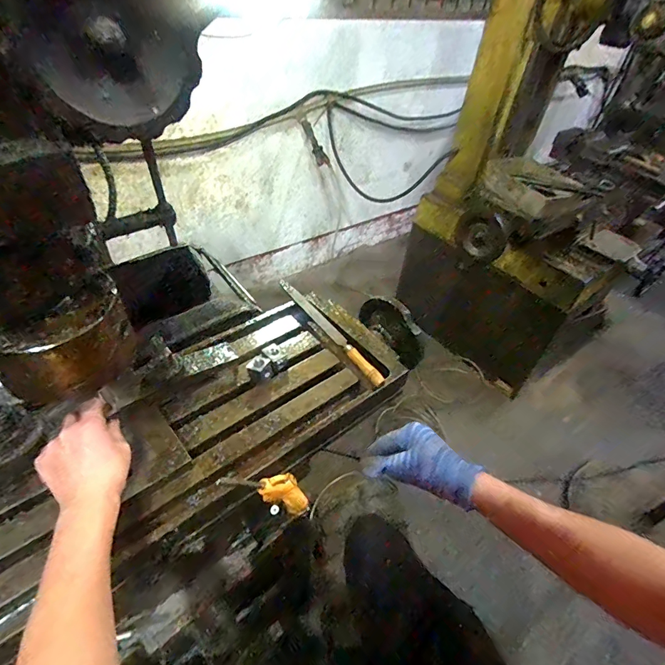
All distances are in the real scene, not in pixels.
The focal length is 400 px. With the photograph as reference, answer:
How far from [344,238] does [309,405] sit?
6.098ft

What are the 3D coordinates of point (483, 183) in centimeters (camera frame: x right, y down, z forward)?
(45.2, -44.4, 120.2)

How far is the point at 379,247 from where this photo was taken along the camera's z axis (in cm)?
262.7

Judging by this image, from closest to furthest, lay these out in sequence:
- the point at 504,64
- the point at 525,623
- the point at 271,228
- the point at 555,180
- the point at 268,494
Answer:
1. the point at 268,494
2. the point at 525,623
3. the point at 555,180
4. the point at 504,64
5. the point at 271,228

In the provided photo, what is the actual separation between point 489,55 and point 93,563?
1694mm

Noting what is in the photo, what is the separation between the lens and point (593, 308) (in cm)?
148.5

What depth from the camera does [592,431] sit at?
6.296 feet

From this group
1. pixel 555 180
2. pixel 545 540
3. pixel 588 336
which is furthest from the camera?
pixel 588 336

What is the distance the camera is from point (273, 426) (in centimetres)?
53.7

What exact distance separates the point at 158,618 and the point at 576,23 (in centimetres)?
177.7

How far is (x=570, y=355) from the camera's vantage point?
5.780ft

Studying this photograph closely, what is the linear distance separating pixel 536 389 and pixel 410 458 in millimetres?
1727

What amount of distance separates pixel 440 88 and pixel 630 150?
42.26 inches

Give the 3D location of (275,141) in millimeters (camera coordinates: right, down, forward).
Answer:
(-244, -813, 1717)

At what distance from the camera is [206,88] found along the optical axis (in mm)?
1458

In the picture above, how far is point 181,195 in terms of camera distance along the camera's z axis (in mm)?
1590

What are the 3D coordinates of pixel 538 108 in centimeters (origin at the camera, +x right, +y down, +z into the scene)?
(76.2, -82.9, 148.7)

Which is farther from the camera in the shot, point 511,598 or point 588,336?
point 588,336

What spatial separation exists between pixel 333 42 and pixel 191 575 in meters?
1.758

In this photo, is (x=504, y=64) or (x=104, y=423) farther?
(x=504, y=64)

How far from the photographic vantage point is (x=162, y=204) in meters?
0.379

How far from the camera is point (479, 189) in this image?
1220 millimetres

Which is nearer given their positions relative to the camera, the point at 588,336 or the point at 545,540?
the point at 545,540
